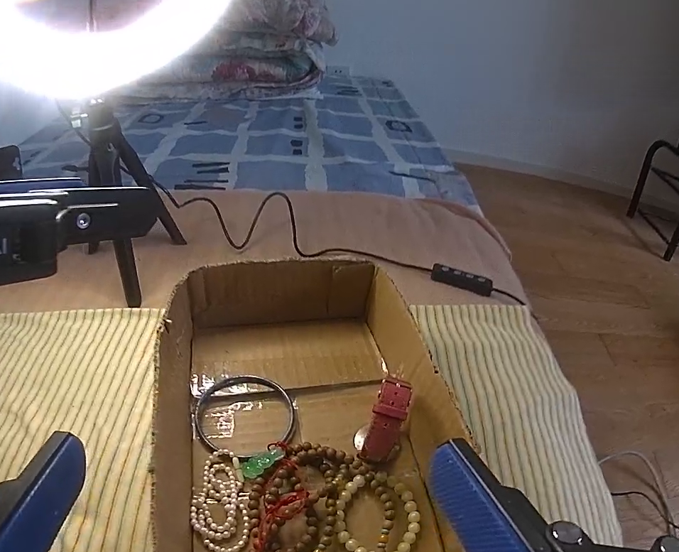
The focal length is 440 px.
<question>Which has more distance from the camera: the spot at <307, 404> or the spot at <156, 209>?</question>
<answer>Out of the spot at <156, 209> and the spot at <307, 404>, the one further from the camera is the spot at <307, 404>.</answer>
<question>How much further from the camera does the spot at <567, 118> appear to be than the spot at <278, 392>?</question>
<answer>Relative to the spot at <278, 392>, the spot at <567, 118> is further back by 50.5 inches.</answer>
<question>Determine whether the spot at <197, 469> or the spot at <201, 121> is closer to the camera.</question>
<answer>Weighing the spot at <197, 469> against the spot at <201, 121> for camera distance, the nearer is the spot at <197, 469>.</answer>
<question>Is the spot at <39, 119> at less than 90 inches from the camera?</question>
<answer>Yes</answer>
<question>Could you tell me how far apart the spot at <39, 119> and the spot at <567, 118> really are?</question>
<answer>Going straight from the spot at <39, 119> to the spot at <567, 118> covers 75.5 inches.</answer>
<question>What's the straight distance from the spot at <197, 469> over to the spot at <307, 404>?</question>
<answer>The straight-line distance between the spot at <197, 469> and the spot at <307, 404> is 3.7 inches.</answer>
<question>Taking depth into account, what's the distance between the spot at <278, 392> and the spot at <201, 121>?</question>
<answer>distance from the spot at <278, 392> to the spot at <201, 121> is roughly 31.2 inches</answer>
